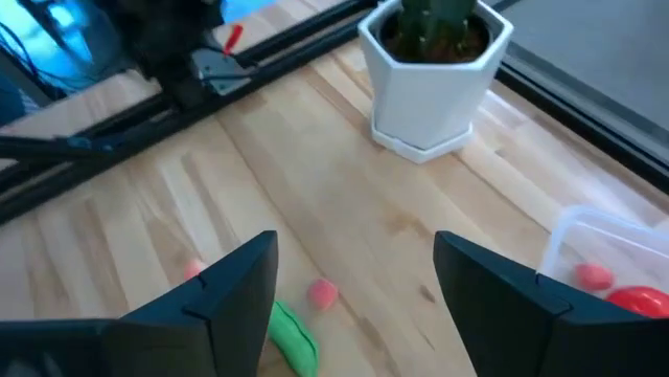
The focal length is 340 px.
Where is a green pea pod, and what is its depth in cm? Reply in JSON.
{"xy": [291, 336], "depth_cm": 29.9}
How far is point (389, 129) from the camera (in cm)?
39.7
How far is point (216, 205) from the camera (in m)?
0.409
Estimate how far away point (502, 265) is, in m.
0.081
